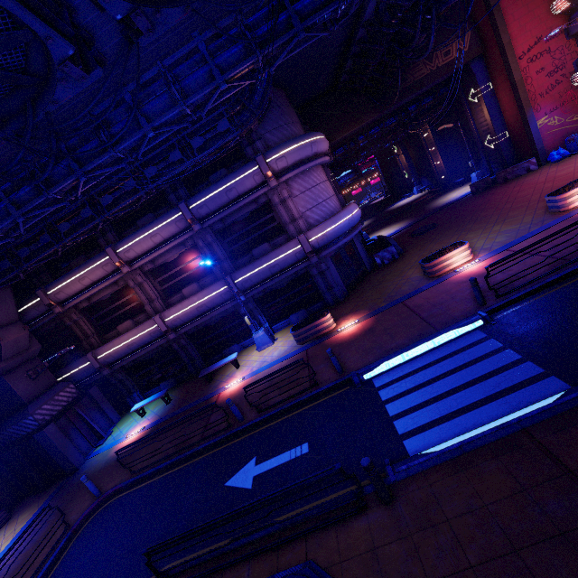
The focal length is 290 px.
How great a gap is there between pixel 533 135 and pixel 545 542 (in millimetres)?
26165

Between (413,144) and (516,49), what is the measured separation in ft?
57.7

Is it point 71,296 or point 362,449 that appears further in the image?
point 71,296

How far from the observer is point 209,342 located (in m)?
19.0

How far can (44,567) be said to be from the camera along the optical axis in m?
9.52

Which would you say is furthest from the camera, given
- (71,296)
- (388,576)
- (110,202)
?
(71,296)

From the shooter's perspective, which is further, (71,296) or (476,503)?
(71,296)

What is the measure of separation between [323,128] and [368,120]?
3.43 metres

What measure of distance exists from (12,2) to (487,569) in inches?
480

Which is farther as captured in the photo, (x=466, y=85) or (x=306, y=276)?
(x=466, y=85)

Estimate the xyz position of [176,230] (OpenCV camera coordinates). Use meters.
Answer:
(-6.29, -3.26, 16.16)

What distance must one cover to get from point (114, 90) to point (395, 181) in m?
47.0

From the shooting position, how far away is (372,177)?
230 ft

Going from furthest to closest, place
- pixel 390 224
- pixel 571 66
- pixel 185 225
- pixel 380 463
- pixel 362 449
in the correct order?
pixel 390 224 → pixel 571 66 → pixel 185 225 → pixel 362 449 → pixel 380 463

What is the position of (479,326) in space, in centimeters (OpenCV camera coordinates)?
(622, 123, 945)

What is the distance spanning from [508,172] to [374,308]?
59.2 ft

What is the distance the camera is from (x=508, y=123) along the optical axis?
2242 cm

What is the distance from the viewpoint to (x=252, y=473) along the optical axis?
28.9 ft

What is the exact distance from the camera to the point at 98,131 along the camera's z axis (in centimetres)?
888

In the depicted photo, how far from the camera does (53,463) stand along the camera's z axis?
15234 millimetres

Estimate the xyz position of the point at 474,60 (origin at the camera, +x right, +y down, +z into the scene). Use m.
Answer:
(13.92, -17.17, 21.67)

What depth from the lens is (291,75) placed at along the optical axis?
1648cm

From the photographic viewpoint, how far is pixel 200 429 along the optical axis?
12.4 metres
